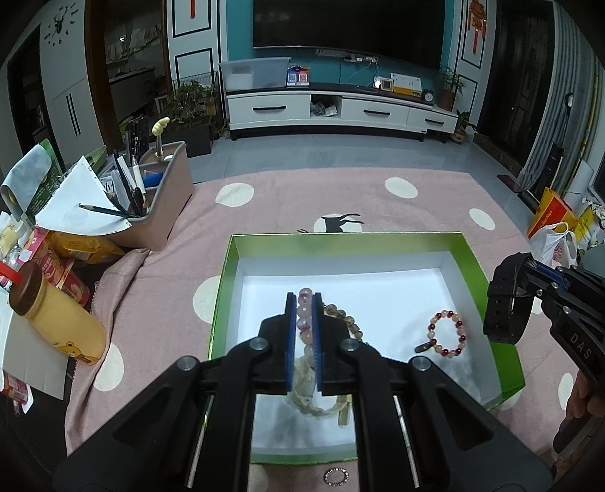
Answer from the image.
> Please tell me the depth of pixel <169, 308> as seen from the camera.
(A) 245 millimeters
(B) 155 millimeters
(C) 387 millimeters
A
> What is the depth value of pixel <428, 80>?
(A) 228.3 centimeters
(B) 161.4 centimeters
B
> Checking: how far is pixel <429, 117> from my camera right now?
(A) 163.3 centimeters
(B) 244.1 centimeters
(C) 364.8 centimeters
A
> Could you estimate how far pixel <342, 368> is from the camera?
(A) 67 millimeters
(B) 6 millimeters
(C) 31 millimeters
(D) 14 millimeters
A
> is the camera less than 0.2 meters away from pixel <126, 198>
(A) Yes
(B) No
B
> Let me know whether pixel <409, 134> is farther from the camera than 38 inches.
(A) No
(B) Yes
B
